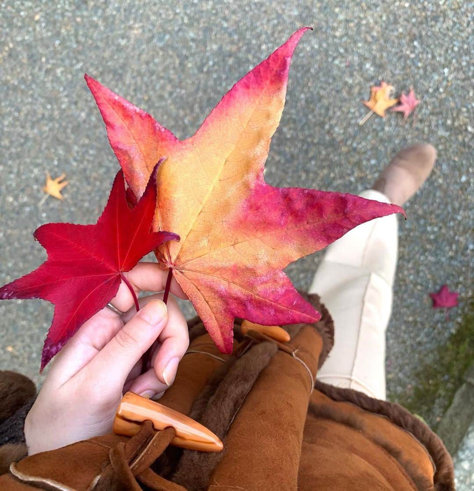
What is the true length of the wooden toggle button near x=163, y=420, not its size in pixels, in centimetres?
Somewhere around 6.0 centimetres.
